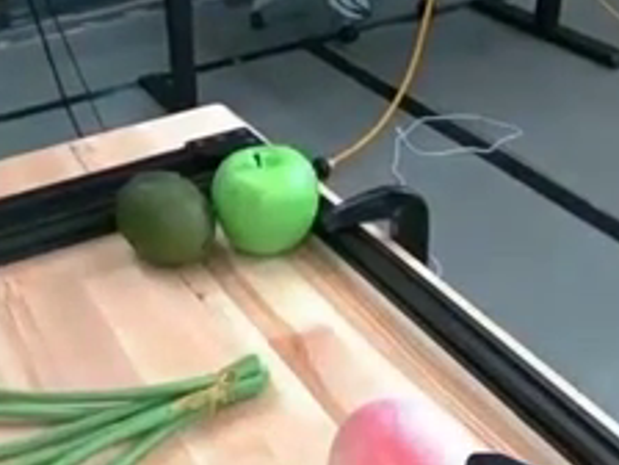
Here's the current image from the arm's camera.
Does the camera see the spot at x=64, y=76 at a greater distance than the spot at x=543, y=264?
Answer:
yes
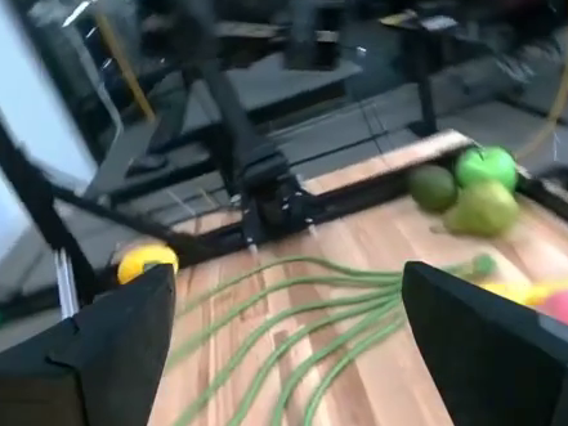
Does the camera see the spot at x=254, y=156 at a greater distance than the spot at x=90, y=135?
Answer:
no
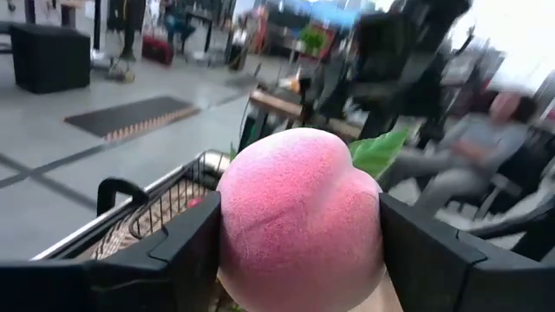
Does the camera see the spot at x=163, y=194 at a greater distance than the spot at x=242, y=239?
Answer:
yes
